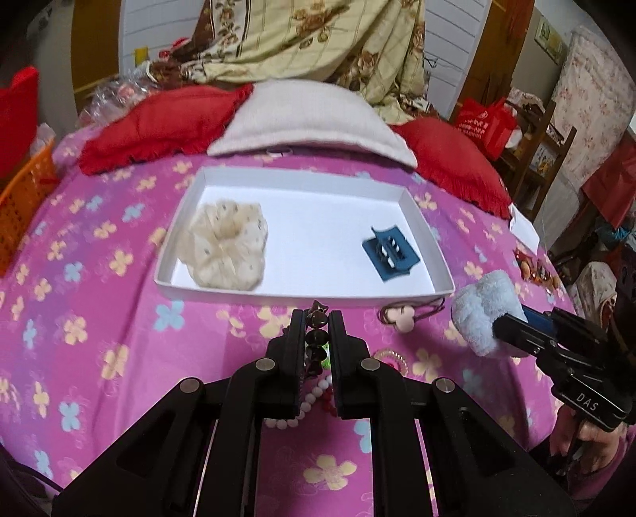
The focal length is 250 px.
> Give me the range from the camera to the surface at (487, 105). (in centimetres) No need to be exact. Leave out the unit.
92
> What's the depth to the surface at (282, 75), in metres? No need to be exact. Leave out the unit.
0.66
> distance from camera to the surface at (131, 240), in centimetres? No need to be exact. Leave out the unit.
26
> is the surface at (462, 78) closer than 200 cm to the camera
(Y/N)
Y
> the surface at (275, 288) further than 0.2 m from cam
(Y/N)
Y
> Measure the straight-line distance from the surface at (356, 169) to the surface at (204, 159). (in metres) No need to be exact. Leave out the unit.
0.29
